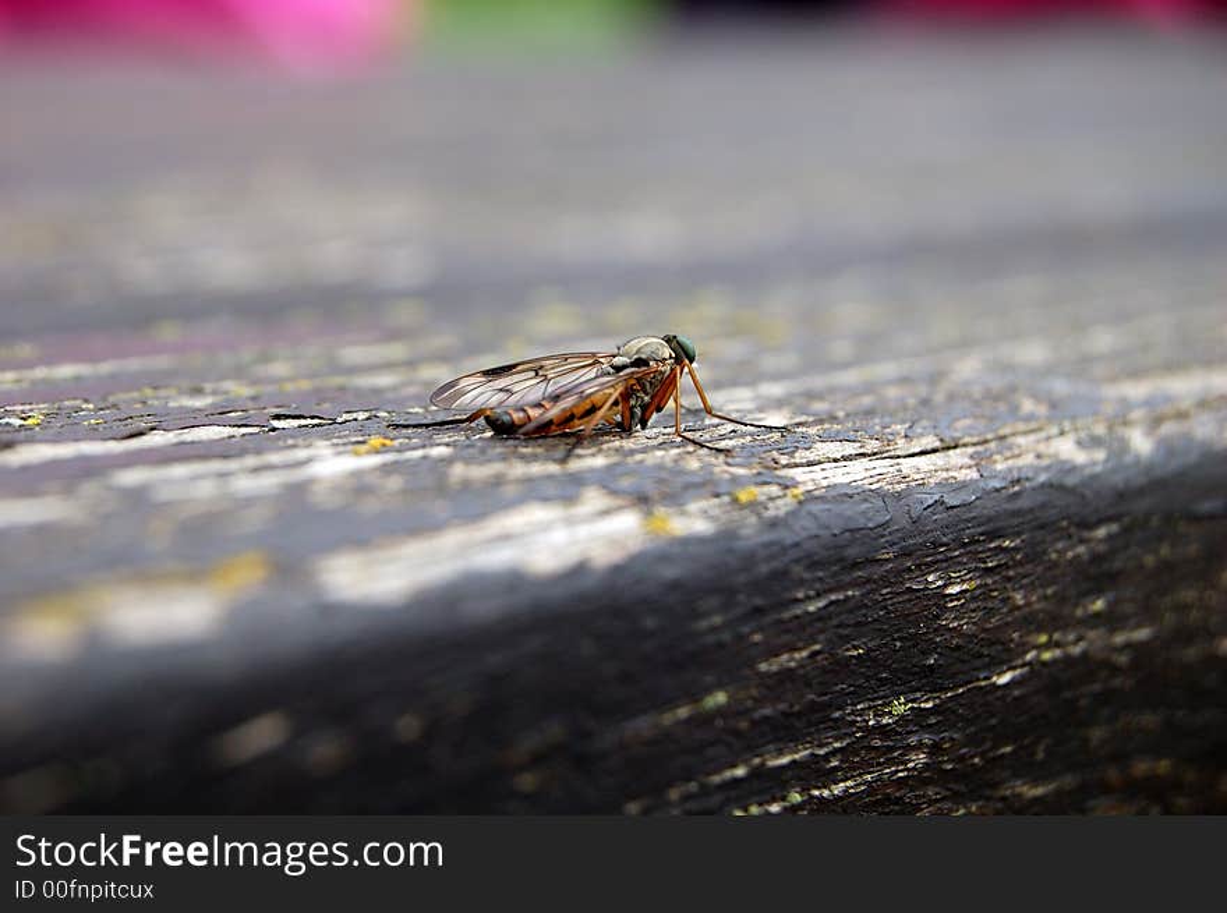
<question>What's the depth to the fly? (in cm)</question>
<answer>roughly 9.3 centimeters</answer>
<question>What's the depth to the point at (57, 675)? (in cm)</question>
<answer>roughly 6.3 centimeters</answer>
<question>What's the depth to the point at (446, 719)? (in cm)</question>
<answer>roughly 6.9 centimeters</answer>
